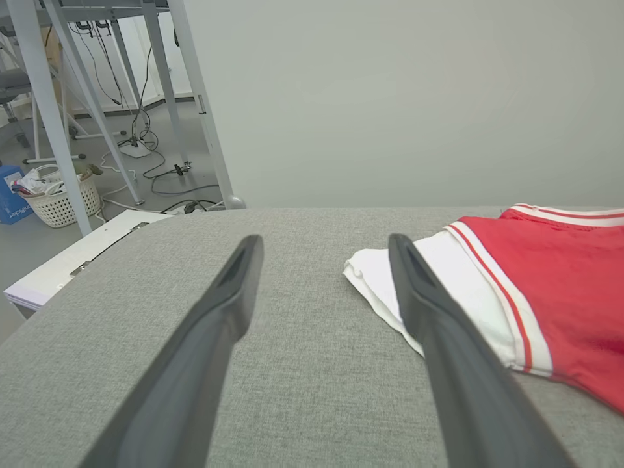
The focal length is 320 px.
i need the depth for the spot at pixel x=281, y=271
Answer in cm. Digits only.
27.9
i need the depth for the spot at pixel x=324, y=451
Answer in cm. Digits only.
16.3
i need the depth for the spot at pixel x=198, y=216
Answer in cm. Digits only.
41.5
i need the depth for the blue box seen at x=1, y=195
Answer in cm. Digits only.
114.5
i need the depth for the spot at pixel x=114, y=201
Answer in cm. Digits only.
126.6
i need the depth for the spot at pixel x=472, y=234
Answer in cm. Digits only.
27.7
